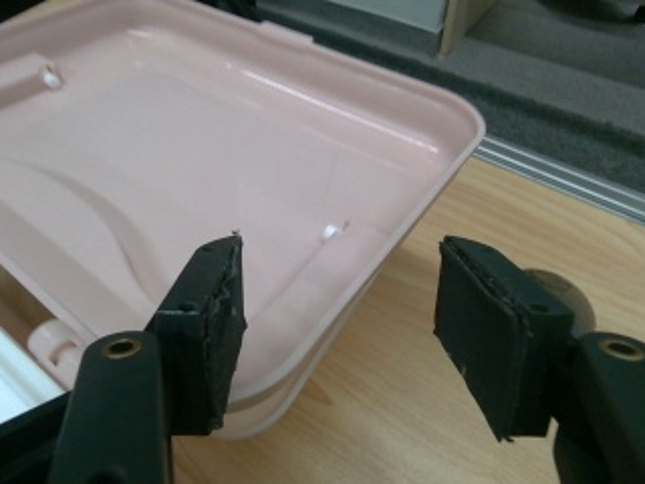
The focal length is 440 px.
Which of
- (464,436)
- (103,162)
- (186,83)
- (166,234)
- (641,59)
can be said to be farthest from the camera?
(641,59)

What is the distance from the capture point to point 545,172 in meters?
1.074

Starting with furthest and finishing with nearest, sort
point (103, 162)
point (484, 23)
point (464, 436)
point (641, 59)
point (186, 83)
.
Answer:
point (484, 23)
point (641, 59)
point (186, 83)
point (464, 436)
point (103, 162)

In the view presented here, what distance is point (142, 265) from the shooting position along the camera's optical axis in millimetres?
135

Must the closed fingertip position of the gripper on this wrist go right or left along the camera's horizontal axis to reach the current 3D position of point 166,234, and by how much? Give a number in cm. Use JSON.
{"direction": "left", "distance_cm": 5.8}

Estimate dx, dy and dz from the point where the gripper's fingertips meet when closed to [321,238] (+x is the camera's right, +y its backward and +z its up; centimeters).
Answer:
(-0.4, -3.7, 0.7)

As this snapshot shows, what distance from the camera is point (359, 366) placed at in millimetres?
216

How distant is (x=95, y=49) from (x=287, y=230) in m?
0.166

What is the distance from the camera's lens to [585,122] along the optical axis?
1.164 meters

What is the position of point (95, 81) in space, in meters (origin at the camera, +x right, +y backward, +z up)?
(-0.114, -0.214, 0.081)

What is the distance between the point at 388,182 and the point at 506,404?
108mm

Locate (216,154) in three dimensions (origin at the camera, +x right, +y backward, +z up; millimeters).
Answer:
(-44, -180, 36)

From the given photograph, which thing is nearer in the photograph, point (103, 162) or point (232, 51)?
point (103, 162)

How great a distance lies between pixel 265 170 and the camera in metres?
0.174

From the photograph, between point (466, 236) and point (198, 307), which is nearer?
point (198, 307)

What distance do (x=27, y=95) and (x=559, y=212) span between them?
295mm

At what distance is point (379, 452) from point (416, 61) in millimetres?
1356

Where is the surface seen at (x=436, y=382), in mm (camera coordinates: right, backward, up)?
(54, -210, -67)

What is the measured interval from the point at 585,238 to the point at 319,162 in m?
0.174

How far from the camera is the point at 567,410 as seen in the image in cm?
6.9

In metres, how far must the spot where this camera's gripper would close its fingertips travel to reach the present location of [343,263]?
0.021

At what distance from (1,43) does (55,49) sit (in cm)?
2.3

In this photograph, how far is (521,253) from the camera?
0.252 m

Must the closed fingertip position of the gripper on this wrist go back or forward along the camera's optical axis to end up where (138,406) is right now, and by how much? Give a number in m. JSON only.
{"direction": "back", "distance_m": 0.060}

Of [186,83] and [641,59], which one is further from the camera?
[641,59]

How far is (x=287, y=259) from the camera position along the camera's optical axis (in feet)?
0.476

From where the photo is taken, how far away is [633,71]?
1.274 metres
